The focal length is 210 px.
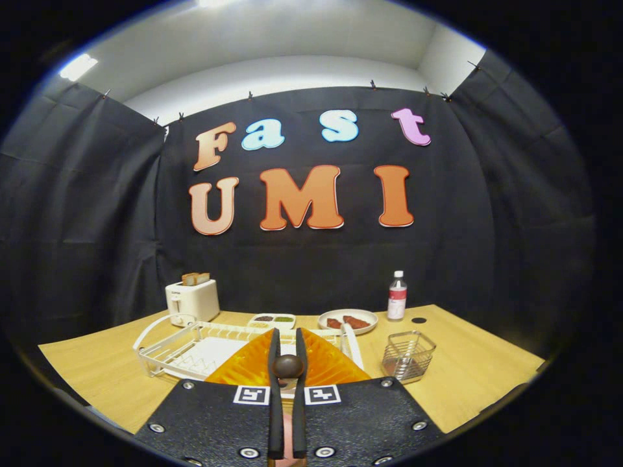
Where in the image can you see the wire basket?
[408, 356]

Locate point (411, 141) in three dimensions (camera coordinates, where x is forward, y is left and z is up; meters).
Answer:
(0.851, -0.490, 0.507)

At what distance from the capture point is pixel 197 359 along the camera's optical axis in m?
0.347

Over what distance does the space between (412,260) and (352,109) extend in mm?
863

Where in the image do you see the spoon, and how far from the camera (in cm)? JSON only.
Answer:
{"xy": [289, 366], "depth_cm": 8.0}

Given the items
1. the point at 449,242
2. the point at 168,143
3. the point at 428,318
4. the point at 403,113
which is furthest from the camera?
the point at 168,143

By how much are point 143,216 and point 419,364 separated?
1.222m

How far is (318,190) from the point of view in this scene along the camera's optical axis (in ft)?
2.849

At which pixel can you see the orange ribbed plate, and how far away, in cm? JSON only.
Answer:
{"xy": [247, 370], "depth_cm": 7.9}

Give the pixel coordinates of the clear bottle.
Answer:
(396,297)

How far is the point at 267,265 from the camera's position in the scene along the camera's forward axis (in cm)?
86.2

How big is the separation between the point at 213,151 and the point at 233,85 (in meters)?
0.626

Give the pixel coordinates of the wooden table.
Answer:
(468, 376)

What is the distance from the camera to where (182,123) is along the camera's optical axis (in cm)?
98.7

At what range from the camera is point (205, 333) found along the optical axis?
0.506 metres

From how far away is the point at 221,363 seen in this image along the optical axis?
1.140 feet

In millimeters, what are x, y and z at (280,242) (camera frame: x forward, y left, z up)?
(866, 129, -41)

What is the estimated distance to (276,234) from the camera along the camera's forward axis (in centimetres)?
86.9

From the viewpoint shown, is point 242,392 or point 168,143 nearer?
point 242,392

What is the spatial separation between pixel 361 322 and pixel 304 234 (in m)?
0.448

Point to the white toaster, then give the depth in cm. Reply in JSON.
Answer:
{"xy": [193, 301], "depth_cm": 54.4}

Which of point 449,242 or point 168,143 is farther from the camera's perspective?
point 168,143

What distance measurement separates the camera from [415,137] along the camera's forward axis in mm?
851
